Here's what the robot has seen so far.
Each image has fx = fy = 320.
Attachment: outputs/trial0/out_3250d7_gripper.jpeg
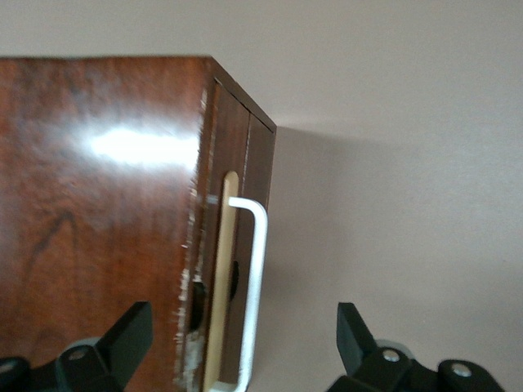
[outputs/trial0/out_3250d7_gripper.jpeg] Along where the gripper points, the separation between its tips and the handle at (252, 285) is 8 centimetres.
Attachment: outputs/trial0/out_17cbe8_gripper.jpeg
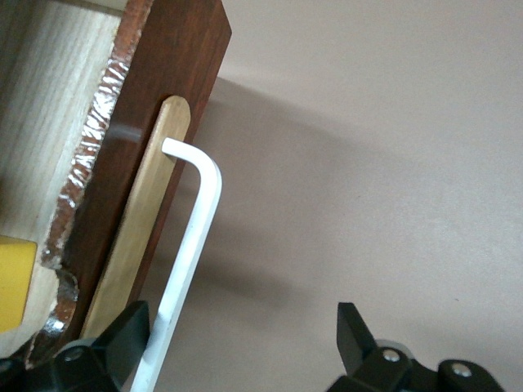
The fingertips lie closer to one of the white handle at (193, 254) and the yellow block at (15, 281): the white handle.
